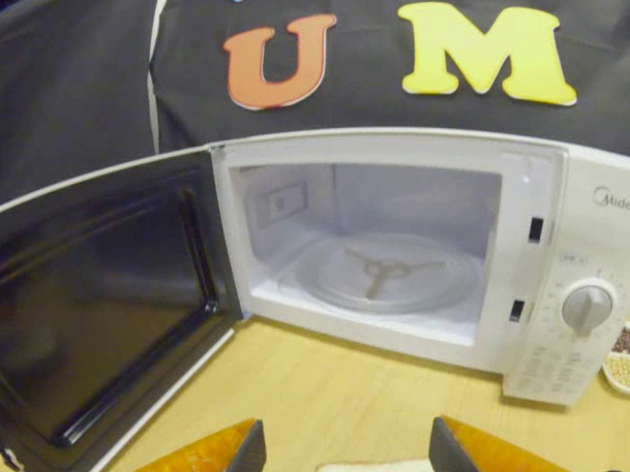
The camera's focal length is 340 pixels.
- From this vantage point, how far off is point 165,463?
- Point 165,463 sits about 7.9 centimeters away.
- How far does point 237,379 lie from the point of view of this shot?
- The depth is 30.3 centimeters.
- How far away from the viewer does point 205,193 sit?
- 34.0 centimeters from the camera.
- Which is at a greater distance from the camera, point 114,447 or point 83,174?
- Point 83,174, it's more distant.
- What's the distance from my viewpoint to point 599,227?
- Its depth is about 15.5 centimeters.
